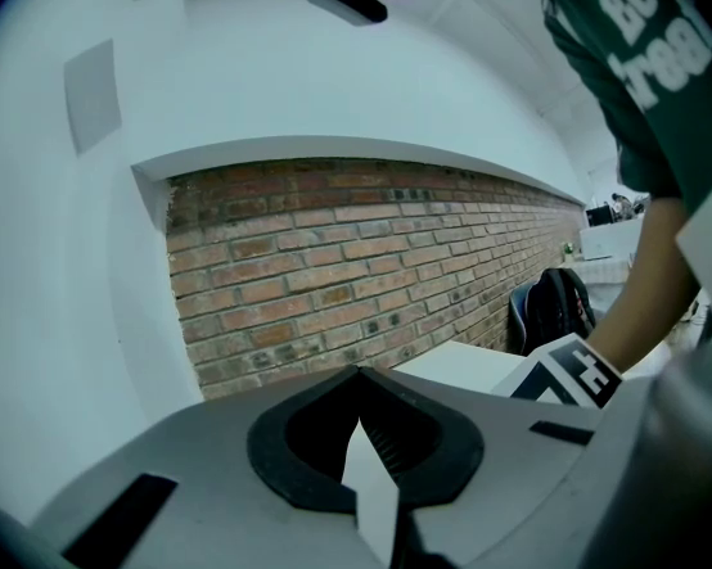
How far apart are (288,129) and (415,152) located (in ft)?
1.36

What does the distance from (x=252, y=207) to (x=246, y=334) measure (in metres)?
0.34

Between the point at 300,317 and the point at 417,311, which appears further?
the point at 417,311

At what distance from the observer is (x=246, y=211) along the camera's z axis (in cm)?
46.8

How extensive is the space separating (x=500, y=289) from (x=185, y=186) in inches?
51.61

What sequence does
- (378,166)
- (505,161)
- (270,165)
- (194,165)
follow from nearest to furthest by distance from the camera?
(194,165), (270,165), (378,166), (505,161)

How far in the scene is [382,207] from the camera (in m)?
0.62

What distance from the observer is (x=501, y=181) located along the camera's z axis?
94.9 cm

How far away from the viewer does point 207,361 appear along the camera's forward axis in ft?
1.34

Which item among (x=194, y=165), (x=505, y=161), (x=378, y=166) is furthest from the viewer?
(x=505, y=161)

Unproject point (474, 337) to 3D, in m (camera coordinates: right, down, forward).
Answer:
(0.506, 0.228, 0.748)

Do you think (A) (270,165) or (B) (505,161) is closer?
(A) (270,165)

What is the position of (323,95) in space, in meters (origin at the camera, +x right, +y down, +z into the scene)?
(-0.089, -0.529, 0.405)

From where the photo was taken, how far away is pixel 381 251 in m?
0.61

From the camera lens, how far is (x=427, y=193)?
27.62 inches

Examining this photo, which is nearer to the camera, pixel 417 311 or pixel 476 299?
pixel 417 311

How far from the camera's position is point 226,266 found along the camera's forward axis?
44.4 cm

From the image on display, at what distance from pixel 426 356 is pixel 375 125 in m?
0.75

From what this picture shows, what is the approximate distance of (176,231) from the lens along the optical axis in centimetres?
39.7

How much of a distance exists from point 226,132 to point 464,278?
0.91 metres

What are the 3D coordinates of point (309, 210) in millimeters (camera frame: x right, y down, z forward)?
(-136, -217, 533)

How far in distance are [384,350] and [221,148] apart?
701mm

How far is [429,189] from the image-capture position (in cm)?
71.0
